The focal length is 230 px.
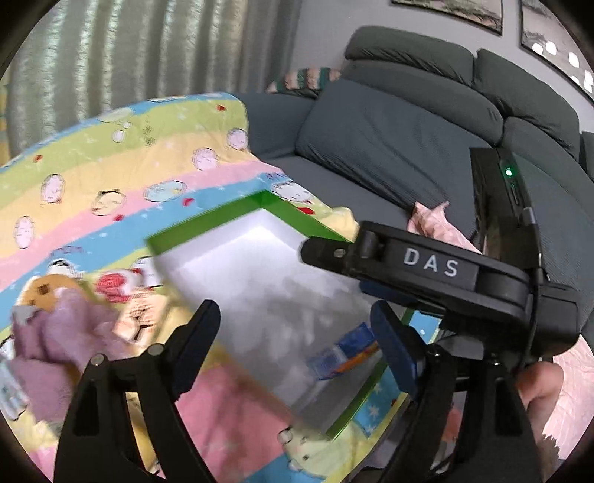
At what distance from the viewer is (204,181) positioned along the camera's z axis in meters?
0.50

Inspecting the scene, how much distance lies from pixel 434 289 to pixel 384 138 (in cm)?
65.7

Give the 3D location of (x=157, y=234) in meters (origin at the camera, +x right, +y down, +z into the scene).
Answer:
(-0.157, -0.010, 0.222)

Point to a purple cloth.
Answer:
(63, 334)

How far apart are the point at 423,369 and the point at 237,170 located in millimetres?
603

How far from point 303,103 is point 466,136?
2.041 feet

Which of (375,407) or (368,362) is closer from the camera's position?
(375,407)

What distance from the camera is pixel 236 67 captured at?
86.0cm

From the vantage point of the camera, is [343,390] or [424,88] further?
[424,88]

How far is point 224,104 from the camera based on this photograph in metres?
0.56

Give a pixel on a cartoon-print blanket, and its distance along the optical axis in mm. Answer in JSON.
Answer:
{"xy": [111, 167], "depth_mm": 392}

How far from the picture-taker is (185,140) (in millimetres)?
504

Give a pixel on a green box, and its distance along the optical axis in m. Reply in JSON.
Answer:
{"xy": [208, 223], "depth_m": 0.279}

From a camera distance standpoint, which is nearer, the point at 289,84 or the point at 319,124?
the point at 319,124

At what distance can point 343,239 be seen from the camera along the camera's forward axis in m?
0.28

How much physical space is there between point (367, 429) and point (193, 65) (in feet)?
4.03

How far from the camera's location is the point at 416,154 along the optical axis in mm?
553

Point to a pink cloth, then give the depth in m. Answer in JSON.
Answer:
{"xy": [434, 223], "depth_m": 0.464}

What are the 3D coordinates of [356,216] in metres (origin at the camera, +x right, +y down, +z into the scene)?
(0.138, -0.064, 0.518)

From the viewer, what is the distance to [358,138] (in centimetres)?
63.3

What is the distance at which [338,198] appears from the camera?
567 millimetres

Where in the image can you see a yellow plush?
(45, 294)
